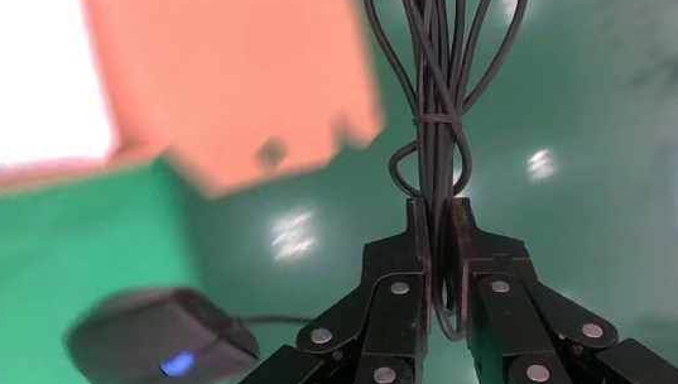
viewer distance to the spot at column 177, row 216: 49.2 cm
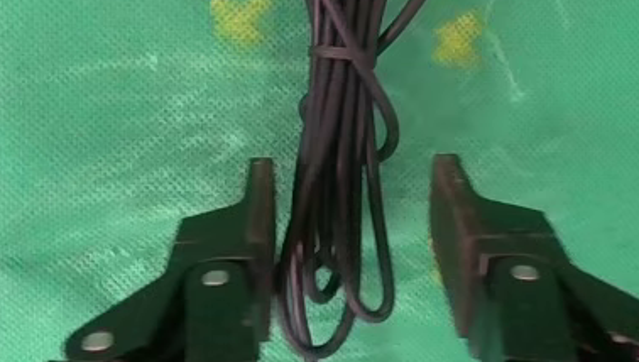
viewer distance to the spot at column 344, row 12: 17.0 cm
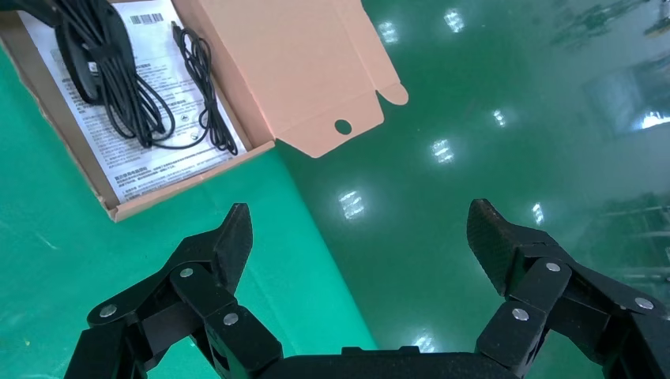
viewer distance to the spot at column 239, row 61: 39.4 cm
